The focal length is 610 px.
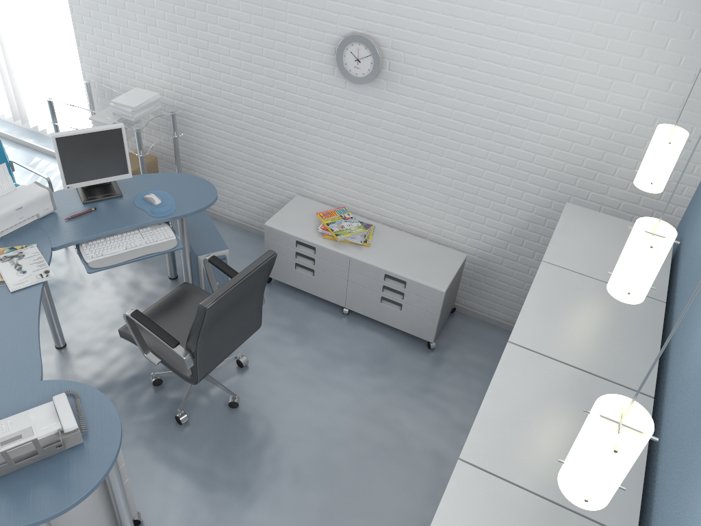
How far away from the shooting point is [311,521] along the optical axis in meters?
2.85

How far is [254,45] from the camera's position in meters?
3.75

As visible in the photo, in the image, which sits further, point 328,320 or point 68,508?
point 328,320

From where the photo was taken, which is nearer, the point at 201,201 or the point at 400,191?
the point at 201,201

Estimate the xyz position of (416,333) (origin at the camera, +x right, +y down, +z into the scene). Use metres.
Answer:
(0.41, 0.44, 3.78)

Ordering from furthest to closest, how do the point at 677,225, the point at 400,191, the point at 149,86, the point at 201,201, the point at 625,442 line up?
the point at 149,86 > the point at 400,191 > the point at 201,201 > the point at 677,225 > the point at 625,442

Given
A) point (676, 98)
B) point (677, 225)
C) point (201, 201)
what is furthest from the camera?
point (201, 201)

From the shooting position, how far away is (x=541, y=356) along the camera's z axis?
2.21 metres

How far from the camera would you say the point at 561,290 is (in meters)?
2.52

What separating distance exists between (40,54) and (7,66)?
17.4 inches

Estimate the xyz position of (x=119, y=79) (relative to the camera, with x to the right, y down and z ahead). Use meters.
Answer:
(-1.69, -1.34, 4.43)

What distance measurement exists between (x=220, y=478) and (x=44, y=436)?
1054 millimetres

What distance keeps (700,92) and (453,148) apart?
4.09ft

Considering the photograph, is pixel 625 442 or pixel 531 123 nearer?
pixel 625 442

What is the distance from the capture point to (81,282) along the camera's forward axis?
4005mm

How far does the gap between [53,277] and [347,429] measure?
167 cm

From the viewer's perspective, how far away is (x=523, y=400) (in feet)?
6.69

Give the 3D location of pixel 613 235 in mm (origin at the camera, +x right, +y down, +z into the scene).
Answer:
(1246, -132, 2882)

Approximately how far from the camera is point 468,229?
12.3 ft

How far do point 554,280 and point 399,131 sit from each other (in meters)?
1.46

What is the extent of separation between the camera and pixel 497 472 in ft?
5.95

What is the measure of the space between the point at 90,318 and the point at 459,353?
230cm

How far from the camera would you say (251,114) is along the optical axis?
4044 mm
